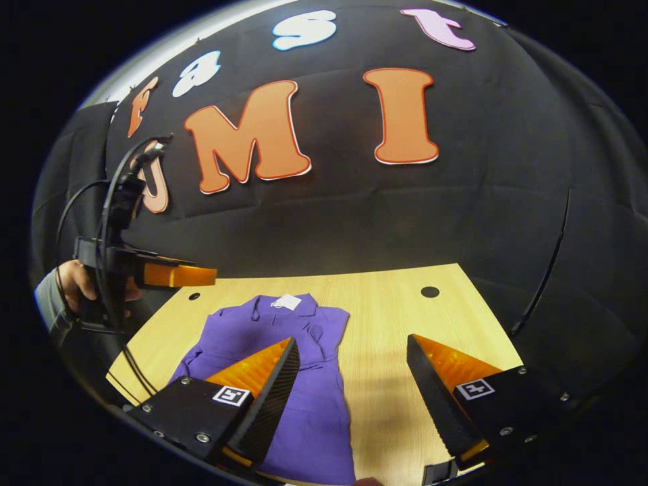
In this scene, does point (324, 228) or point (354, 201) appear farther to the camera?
point (324, 228)

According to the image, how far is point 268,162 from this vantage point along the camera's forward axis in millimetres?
513

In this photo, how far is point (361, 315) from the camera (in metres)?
0.532

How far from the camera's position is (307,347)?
432mm

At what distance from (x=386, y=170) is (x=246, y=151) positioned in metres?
0.361

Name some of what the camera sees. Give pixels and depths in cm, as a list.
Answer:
- short sleeve (330,320): 52.0 cm

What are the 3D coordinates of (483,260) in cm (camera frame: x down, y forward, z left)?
(6.3, 60.0, -54.1)

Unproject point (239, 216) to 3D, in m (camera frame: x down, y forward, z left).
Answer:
(-0.094, 0.636, 0.262)

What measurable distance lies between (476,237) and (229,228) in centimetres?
79.8

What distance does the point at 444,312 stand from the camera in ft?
1.575

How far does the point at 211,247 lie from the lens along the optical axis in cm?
73.5

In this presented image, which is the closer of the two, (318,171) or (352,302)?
(318,171)

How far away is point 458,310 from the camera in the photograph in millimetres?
468

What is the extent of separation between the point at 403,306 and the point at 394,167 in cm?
41.1

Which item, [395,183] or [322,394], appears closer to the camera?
[322,394]

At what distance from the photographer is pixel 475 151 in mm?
417

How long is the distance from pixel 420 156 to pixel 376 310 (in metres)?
0.461

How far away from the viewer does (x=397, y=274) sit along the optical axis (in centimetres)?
69.8
